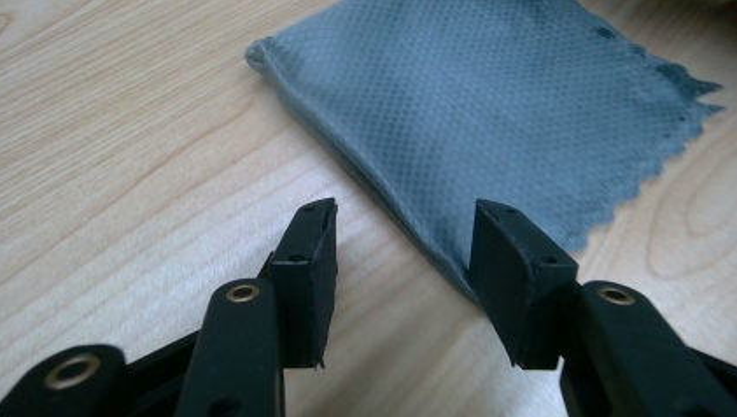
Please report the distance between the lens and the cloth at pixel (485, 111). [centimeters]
13.5
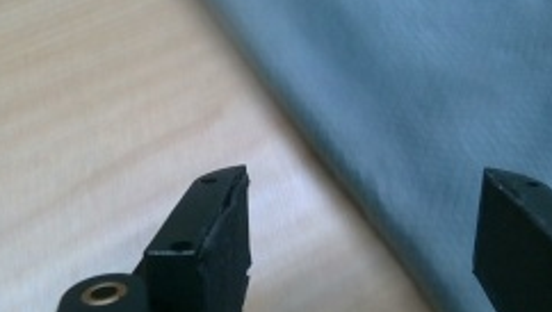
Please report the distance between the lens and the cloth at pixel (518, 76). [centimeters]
15.7
